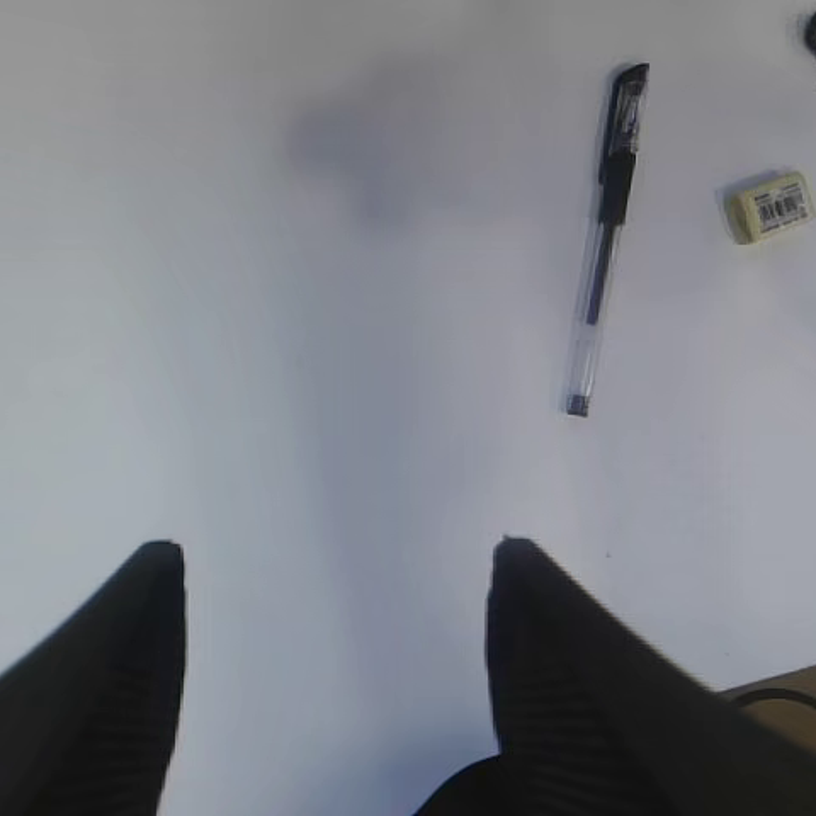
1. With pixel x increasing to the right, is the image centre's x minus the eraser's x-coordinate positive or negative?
negative
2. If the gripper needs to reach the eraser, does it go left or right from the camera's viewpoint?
right
